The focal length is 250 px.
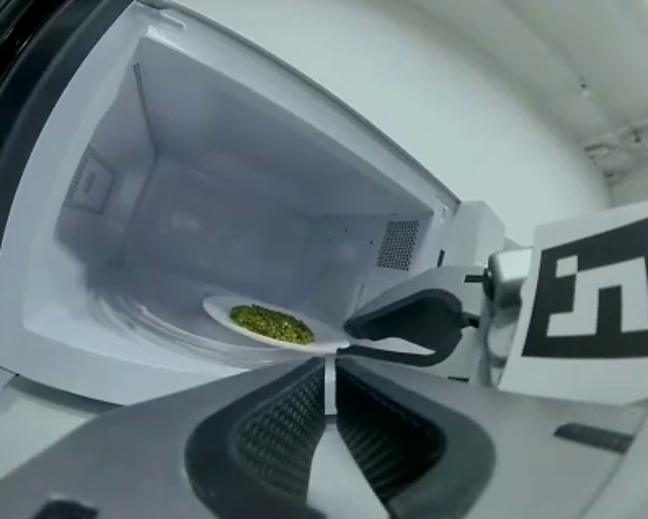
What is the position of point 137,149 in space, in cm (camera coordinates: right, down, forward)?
(-21.6, -12.4, 22.8)

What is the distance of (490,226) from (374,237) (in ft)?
0.447

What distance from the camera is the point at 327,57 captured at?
1.136 meters

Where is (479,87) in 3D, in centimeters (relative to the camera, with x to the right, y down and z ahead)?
(117.1, -126.7, 140.9)

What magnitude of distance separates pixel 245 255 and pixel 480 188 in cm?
156.0

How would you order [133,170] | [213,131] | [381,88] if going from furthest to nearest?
[381,88] → [133,170] → [213,131]

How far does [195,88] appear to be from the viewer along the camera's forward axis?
13.7cm

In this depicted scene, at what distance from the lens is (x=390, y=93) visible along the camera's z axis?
1.224 metres

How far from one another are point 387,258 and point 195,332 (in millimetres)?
205

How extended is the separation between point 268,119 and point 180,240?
269 mm

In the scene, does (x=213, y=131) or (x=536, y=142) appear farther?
(x=536, y=142)

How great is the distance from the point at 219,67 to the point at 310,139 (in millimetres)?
79

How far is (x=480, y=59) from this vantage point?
145.2 cm

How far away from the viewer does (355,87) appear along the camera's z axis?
117.8 cm

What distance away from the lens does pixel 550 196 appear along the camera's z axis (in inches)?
64.82

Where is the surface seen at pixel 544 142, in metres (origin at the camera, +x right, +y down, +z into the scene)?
(2.012, -1.018, 1.645)

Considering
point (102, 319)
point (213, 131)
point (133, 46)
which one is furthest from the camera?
point (213, 131)

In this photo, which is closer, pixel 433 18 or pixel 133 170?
pixel 133 170

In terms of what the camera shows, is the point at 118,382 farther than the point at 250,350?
No

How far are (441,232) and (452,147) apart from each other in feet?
4.620

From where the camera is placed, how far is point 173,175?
32.4 centimetres

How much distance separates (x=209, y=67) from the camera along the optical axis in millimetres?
115

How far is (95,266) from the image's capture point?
203 mm
